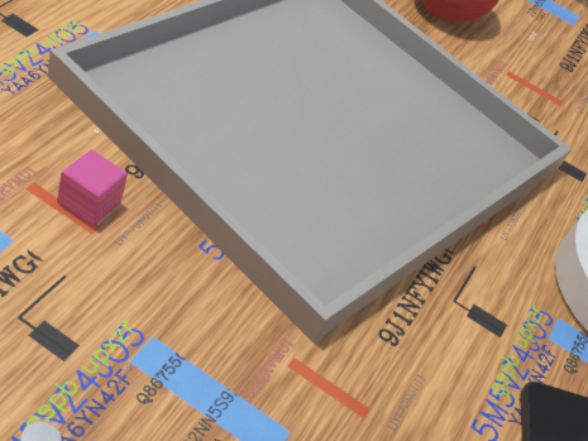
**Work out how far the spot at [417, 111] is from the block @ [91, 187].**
28.6 cm

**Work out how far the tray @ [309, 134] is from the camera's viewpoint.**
65.4 cm

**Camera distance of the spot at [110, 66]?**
64.1 cm

